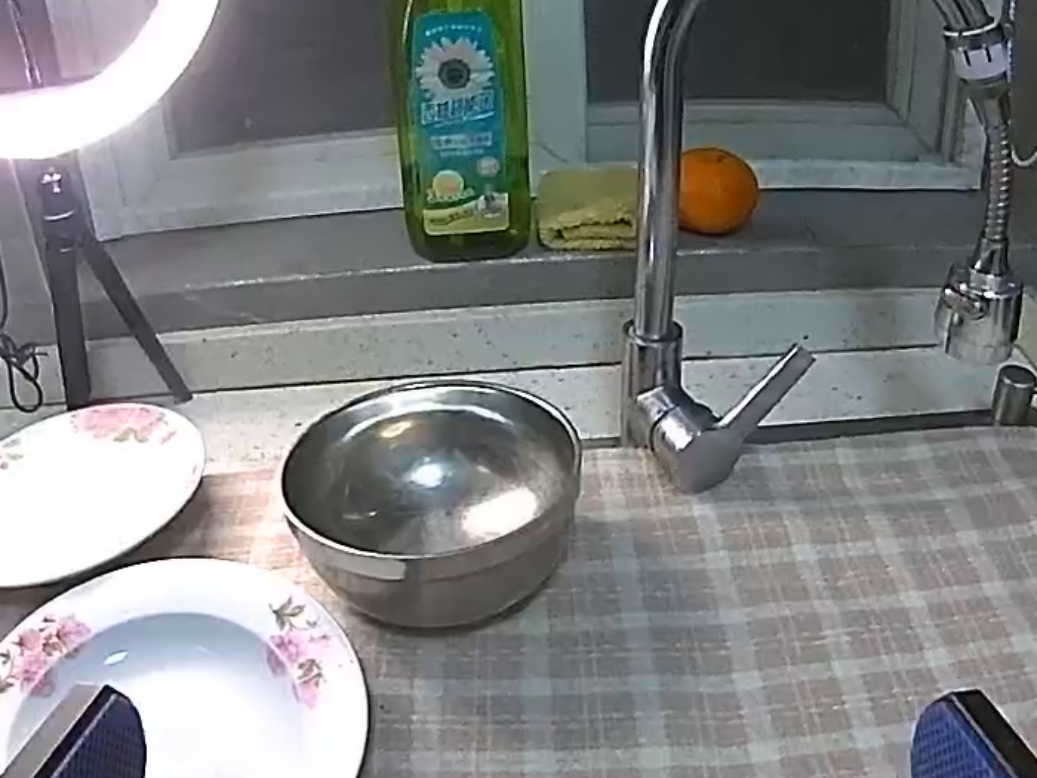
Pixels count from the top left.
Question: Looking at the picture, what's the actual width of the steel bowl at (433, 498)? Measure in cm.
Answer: around 13.8 cm

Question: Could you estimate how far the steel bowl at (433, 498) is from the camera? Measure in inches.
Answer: around 18.4 in

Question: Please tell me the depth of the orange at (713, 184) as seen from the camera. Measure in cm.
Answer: around 64.4 cm

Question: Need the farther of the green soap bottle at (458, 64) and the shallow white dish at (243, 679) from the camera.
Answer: the green soap bottle

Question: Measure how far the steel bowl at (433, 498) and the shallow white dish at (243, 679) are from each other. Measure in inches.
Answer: around 5.2 in

